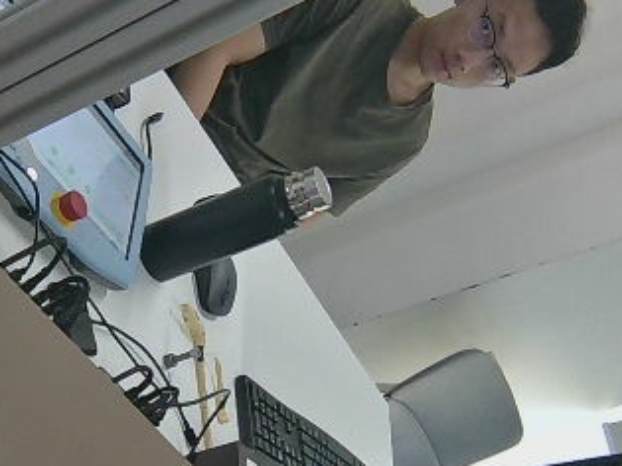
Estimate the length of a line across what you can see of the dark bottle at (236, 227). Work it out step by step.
Actual size ≈ 6.7 cm
Edges: (223, 193), (245, 248)
Size in pixels = √((245 − 223)² + (248 − 193)²) = 59 px
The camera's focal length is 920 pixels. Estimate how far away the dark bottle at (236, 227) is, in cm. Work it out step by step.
Distance from the camera = focal length × actual size ÷ size in pixels = 920 × 6.7 ÷ 59 = 104.5 cm
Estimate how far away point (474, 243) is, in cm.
240.2
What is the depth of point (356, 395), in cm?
165.1
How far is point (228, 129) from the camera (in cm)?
168.9
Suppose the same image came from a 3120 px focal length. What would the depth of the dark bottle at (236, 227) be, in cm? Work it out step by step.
Distance from the camera = focal length × actual size ÷ size in pixels = 3120 × 6.7 ÷ 59 = 354.3 cm
